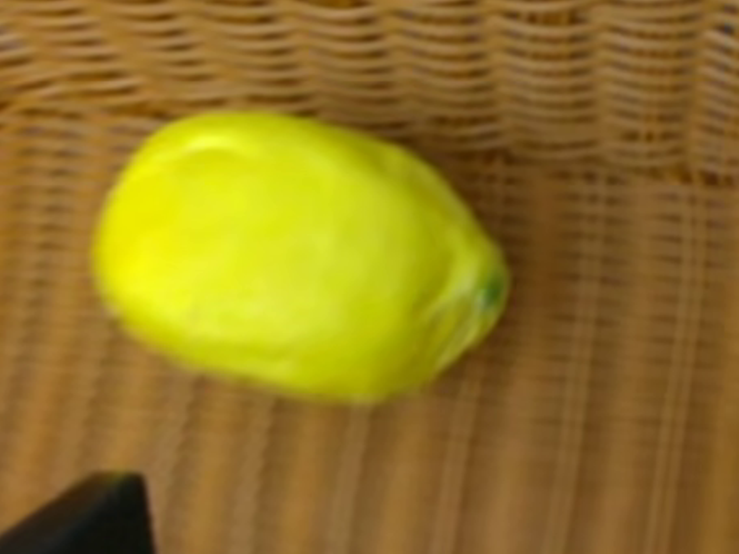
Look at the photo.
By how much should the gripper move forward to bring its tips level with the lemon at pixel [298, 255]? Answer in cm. About 8.0 centimeters.
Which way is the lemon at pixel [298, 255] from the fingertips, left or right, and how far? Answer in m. It's 0.047 meters to the left.
